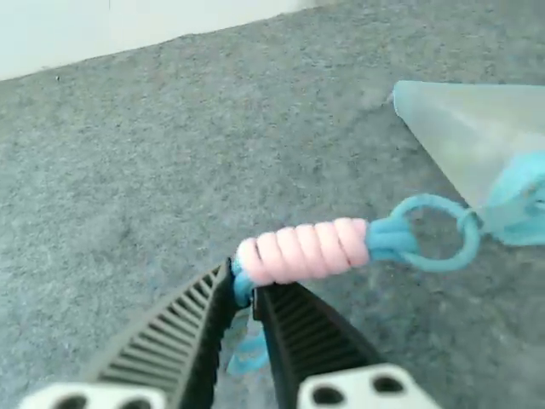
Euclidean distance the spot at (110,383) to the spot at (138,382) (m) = 0.005
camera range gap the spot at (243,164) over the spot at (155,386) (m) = 0.166
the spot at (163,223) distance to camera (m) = 0.230
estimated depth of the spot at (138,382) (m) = 0.078
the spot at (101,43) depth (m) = 0.342
